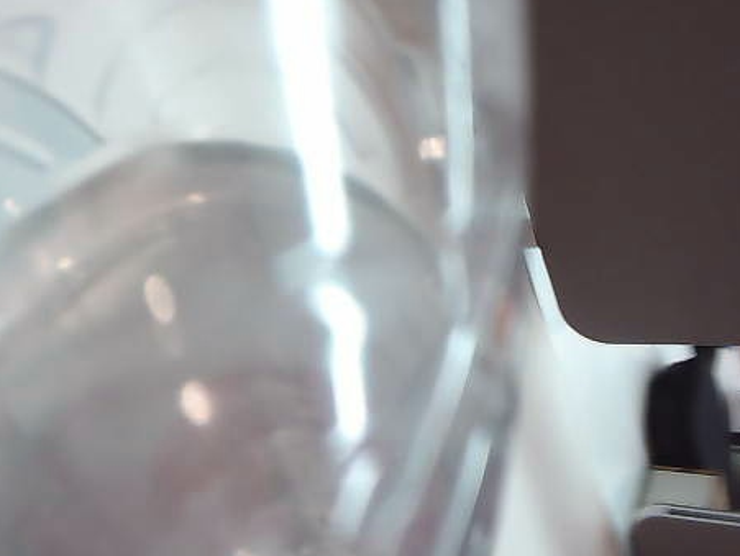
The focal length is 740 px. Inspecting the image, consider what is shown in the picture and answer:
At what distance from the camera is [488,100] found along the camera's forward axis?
1.731 feet

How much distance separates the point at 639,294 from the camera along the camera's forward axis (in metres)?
0.549

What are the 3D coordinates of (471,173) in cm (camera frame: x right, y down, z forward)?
(7.2, -7.4, 52.9)

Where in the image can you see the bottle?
(168, 315)

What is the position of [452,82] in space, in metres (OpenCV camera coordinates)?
(0.055, -0.132, 0.509)

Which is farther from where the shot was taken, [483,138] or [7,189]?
[483,138]

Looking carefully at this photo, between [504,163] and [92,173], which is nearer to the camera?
[92,173]

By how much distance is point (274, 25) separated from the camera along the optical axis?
1.202 ft

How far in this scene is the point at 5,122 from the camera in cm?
25.3

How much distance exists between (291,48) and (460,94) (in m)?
0.175

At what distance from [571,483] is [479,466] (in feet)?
0.585

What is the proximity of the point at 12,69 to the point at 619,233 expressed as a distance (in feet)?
1.326

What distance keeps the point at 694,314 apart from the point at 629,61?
0.190m

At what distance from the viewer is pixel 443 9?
493 millimetres

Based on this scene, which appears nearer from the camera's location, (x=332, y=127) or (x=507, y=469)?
(x=332, y=127)

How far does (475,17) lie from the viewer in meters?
0.496

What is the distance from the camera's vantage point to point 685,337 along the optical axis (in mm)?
553

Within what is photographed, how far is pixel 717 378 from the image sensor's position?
2.997 feet
